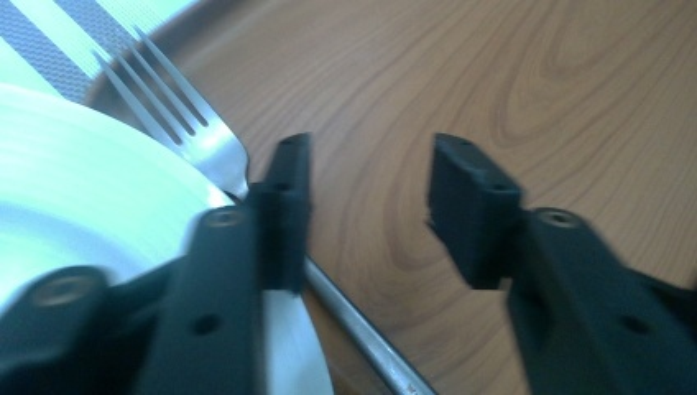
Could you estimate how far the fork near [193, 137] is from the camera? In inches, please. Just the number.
5.2
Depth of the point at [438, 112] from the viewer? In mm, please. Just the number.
156
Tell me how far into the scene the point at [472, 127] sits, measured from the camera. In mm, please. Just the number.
158
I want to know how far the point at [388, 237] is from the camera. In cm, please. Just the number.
14.1
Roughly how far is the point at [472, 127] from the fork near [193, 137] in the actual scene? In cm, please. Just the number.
11.6
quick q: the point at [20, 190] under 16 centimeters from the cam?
yep
